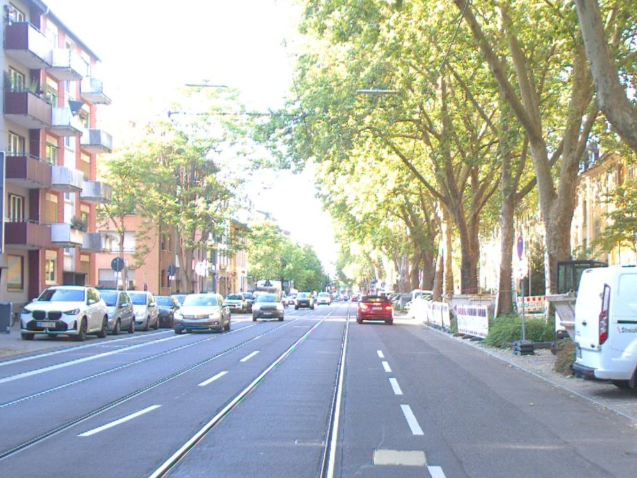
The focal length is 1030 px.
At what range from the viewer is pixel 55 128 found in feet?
172

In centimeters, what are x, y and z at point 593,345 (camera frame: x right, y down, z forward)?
(429, 158, 1582)

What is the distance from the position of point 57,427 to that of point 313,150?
1723 inches

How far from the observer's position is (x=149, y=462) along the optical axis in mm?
9089

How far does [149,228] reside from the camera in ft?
264

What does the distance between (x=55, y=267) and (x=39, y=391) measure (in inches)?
1561

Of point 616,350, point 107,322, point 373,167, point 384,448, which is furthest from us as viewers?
point 373,167

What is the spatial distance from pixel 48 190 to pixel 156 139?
23671mm

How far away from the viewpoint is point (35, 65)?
5047 centimetres

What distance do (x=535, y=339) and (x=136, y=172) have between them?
47209mm

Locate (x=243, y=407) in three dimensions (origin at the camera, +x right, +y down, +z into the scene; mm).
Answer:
(-975, 2098, 13434)

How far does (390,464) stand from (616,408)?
6.30 meters

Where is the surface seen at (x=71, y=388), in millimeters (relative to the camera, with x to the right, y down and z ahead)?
(-3868, 2225, 16331)

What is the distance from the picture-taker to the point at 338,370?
19949mm

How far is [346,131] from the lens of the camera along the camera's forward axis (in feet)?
166

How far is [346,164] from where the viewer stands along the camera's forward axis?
195 ft

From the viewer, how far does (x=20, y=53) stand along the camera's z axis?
48.0m

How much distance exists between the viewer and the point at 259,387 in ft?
53.9

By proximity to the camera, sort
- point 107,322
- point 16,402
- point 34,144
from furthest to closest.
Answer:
point 34,144, point 107,322, point 16,402

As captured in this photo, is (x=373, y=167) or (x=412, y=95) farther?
(x=373, y=167)

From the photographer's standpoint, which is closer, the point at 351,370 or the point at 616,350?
the point at 616,350

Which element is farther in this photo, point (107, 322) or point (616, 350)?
point (107, 322)

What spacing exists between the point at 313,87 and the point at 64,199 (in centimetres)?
1527
